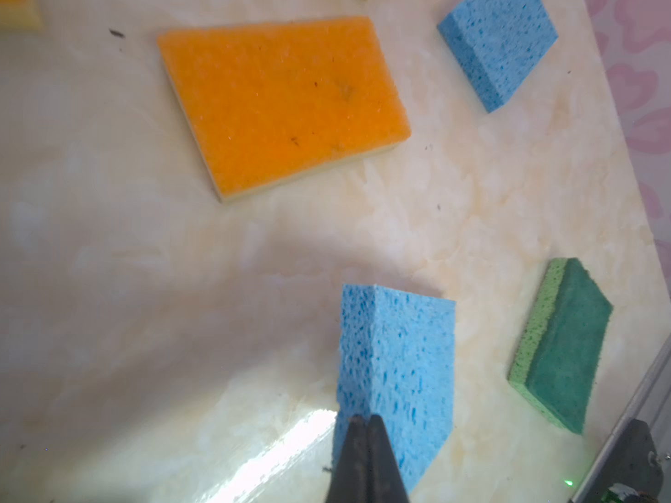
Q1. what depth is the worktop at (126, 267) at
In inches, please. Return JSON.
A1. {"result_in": 5.6}

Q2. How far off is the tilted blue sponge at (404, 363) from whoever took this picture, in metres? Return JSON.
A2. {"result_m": 0.114}

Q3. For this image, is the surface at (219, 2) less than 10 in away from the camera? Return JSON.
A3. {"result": true}

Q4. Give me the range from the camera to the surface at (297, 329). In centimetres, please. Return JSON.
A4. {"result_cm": 16.6}

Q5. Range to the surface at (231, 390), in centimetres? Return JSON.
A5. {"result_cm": 15.1}

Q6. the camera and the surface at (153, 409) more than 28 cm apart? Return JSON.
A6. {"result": false}

